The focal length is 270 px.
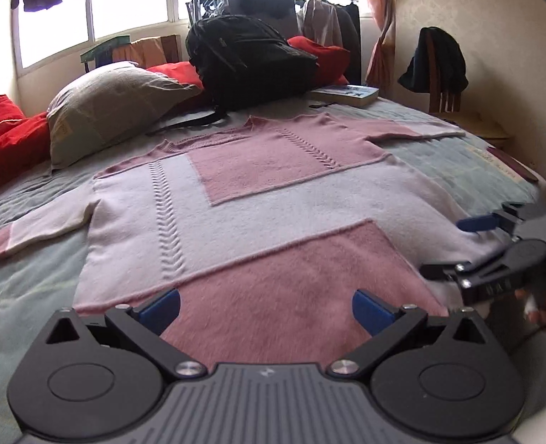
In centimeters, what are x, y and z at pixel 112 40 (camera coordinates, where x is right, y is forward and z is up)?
(-106.9, 122.3, 123.4)

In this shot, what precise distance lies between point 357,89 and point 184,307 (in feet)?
3.14

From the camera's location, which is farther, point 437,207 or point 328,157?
point 328,157

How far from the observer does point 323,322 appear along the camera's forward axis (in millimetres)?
174

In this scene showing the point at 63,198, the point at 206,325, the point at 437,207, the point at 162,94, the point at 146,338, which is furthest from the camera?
the point at 162,94

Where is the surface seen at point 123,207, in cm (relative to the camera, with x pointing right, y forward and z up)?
(-19.1, 30.1, 1.9)

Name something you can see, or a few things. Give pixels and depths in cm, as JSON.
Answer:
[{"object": "black backpack", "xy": [248, 59], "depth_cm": 60.7}, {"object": "grey-beige pillow", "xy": [116, 101], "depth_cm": 56.2}]

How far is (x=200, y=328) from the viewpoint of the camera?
0.17 meters

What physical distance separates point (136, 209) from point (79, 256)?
0.09 meters

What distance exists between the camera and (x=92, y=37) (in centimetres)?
150.5

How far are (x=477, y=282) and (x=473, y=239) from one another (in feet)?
0.42

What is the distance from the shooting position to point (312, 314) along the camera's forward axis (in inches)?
7.05

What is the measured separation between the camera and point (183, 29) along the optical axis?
186.1 cm

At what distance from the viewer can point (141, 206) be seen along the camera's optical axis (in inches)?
11.88

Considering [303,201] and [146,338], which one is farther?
[303,201]

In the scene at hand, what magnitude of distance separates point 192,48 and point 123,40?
3.837 feet

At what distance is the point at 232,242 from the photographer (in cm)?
24.1

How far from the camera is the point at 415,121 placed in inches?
23.50
